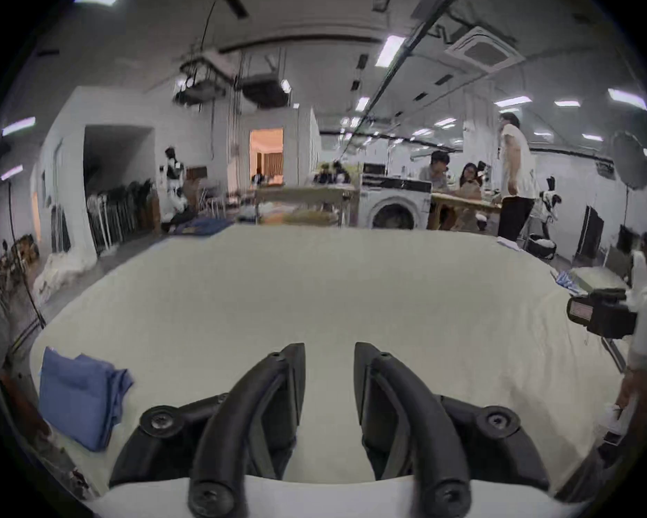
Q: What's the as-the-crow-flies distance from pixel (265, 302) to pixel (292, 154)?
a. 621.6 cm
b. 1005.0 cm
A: a
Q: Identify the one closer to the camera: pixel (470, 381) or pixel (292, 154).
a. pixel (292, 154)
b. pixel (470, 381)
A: b
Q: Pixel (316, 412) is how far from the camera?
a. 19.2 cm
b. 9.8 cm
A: a
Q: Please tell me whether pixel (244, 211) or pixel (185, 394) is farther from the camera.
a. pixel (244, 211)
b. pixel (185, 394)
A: a
